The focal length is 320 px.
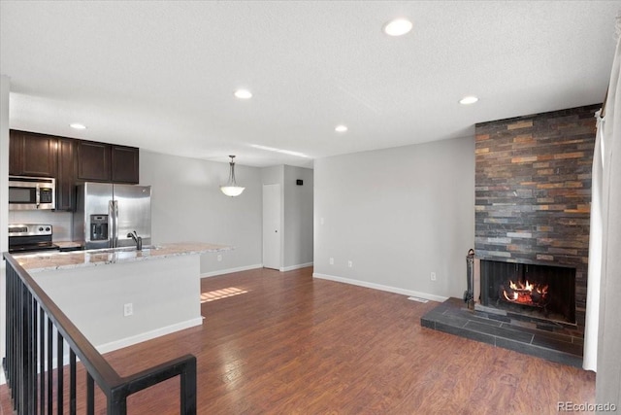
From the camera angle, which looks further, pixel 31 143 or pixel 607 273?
pixel 31 143

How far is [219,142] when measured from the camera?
4.84m

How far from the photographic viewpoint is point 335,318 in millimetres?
4020

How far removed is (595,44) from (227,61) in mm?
2425

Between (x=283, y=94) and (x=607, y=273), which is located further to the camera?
(x=283, y=94)

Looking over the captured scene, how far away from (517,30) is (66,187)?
215 inches

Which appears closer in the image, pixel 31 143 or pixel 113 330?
pixel 113 330

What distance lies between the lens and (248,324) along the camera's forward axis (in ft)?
12.6

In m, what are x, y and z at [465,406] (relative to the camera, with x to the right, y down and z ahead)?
(1.10, 1.42, 2.25)

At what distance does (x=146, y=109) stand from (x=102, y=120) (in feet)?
2.62

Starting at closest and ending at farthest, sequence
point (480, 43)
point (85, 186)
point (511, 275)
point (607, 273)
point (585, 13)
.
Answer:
point (607, 273), point (585, 13), point (480, 43), point (511, 275), point (85, 186)

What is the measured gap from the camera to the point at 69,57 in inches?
87.4

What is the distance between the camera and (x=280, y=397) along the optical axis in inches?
91.8

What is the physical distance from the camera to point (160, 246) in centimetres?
411

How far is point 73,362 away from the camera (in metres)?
0.92

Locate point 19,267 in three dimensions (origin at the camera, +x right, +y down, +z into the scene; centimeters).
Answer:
(-159, 33, 173)

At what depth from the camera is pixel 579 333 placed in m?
3.18

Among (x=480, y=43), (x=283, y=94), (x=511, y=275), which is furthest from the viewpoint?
(x=511, y=275)

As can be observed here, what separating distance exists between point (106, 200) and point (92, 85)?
245 centimetres

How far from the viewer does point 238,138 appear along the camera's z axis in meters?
4.57

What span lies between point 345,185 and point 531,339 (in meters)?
3.61

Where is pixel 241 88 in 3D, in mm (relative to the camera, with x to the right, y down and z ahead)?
(-604, -1030, 2758)

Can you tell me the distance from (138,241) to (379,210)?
3.67 m
